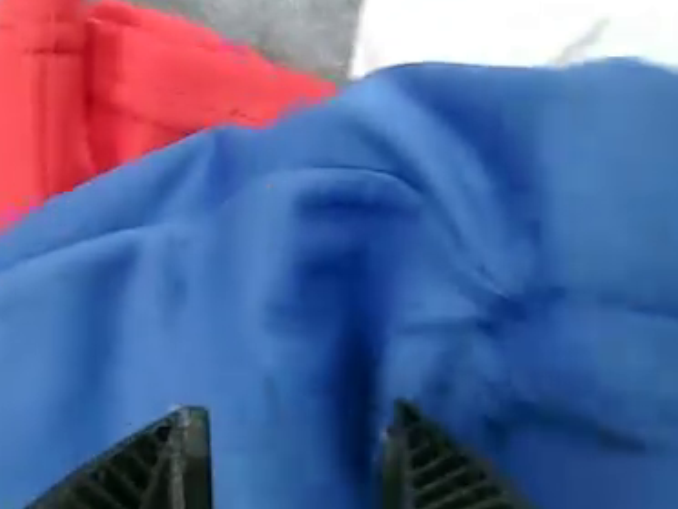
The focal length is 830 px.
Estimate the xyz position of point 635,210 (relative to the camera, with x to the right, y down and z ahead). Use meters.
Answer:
(0.046, -0.007, 0.135)

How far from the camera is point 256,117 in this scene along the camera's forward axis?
170 mm

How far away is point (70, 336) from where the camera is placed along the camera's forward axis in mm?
152

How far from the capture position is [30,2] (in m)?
0.156

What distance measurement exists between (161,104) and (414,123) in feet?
0.173

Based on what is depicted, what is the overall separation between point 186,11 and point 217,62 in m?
0.032

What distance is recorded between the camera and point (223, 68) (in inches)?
6.51

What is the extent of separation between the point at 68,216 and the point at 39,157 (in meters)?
0.014

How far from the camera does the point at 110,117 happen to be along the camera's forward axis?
0.164 metres

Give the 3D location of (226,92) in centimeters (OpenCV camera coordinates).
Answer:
(-2.3, -3.3, 16.7)

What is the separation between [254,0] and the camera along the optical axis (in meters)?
0.190

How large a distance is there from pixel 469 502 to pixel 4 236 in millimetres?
104

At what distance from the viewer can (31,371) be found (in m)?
0.152

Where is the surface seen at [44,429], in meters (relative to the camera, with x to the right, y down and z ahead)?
(-0.055, 0.033, 0.152)

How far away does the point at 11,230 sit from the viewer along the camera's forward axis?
15.8cm

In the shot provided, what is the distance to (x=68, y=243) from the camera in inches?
6.13
